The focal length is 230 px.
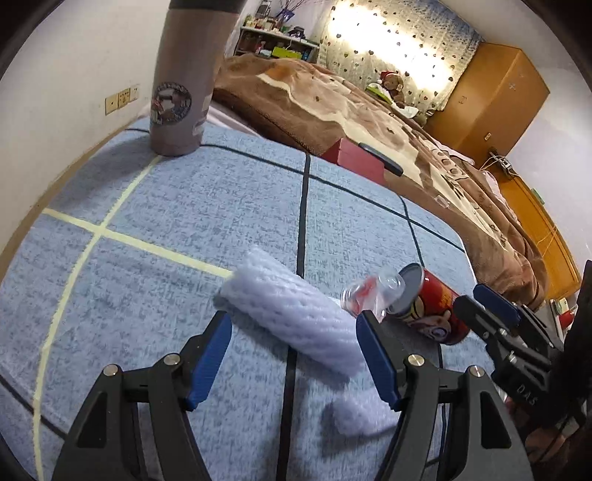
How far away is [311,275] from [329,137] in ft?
1.335

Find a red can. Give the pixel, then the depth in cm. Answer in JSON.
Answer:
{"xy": [433, 305], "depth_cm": 15.3}

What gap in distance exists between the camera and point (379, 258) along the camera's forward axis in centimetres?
22.2

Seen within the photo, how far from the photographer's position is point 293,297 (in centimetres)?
13.1

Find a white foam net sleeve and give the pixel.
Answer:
(296, 315)

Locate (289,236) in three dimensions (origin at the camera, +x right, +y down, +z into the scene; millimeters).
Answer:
(-3, -16, 194)

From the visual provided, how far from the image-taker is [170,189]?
0.573 ft

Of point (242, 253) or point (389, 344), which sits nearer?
point (389, 344)

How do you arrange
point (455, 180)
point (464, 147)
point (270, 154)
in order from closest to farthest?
point (270, 154) → point (455, 180) → point (464, 147)

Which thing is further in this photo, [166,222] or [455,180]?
[455,180]

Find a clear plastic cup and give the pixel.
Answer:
[372, 291]

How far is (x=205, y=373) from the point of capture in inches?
2.98

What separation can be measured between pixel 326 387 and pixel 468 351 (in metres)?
0.203

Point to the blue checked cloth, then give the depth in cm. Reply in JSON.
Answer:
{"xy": [167, 207], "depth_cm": 16.3}

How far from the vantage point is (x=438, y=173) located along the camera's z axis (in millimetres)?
697

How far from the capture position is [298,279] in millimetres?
141

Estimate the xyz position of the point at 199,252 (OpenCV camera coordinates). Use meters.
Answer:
(-0.067, -0.002, 0.154)

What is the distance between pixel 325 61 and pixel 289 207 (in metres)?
2.346

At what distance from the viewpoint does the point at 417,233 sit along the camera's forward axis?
28.2 cm

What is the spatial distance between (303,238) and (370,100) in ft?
4.415

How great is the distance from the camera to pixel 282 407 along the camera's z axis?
115 millimetres
